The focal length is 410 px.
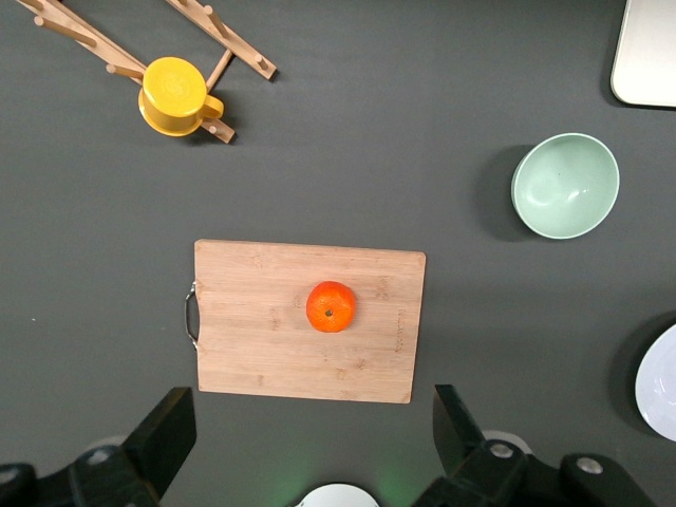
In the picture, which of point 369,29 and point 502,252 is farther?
point 502,252

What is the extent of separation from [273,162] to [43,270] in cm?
38.5

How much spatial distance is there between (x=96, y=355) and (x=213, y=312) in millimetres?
209

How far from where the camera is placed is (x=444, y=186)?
0.58m

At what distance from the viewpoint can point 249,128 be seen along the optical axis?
22.16 inches

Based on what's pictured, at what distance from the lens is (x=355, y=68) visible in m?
0.55

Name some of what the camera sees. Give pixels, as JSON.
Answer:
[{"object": "board", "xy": [308, 319]}]

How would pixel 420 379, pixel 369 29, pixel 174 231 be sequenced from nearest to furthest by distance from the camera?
pixel 369 29 → pixel 174 231 → pixel 420 379

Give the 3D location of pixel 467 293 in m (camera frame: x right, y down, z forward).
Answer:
(0.189, 0.053, 0.612)

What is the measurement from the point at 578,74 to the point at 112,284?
725 millimetres

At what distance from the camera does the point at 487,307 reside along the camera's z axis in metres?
0.62

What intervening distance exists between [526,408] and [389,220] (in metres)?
0.38

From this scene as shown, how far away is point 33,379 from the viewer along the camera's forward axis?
0.65m

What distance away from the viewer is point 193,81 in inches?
18.21

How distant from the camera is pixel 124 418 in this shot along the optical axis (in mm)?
663

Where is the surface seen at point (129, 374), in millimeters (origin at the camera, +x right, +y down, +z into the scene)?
(-336, 185, 645)

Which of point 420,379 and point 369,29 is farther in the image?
point 420,379

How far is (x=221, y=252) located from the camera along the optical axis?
59.0 centimetres
